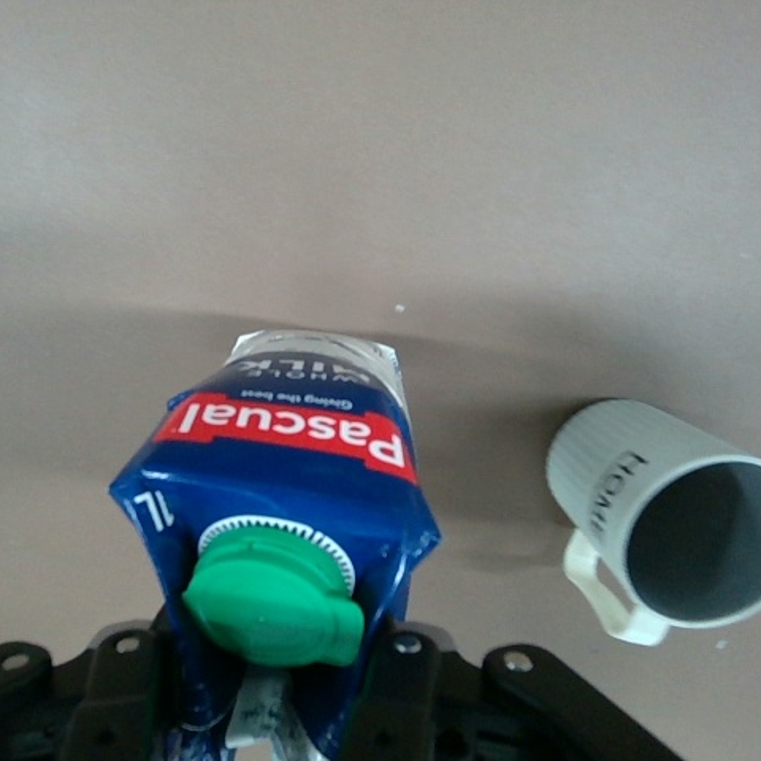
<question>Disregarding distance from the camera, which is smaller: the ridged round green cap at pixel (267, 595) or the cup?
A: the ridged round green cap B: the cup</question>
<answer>A</answer>
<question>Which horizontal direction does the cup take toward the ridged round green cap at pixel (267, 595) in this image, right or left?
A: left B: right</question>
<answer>A</answer>
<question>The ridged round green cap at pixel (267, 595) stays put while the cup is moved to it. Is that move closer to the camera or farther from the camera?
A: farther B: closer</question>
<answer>B</answer>
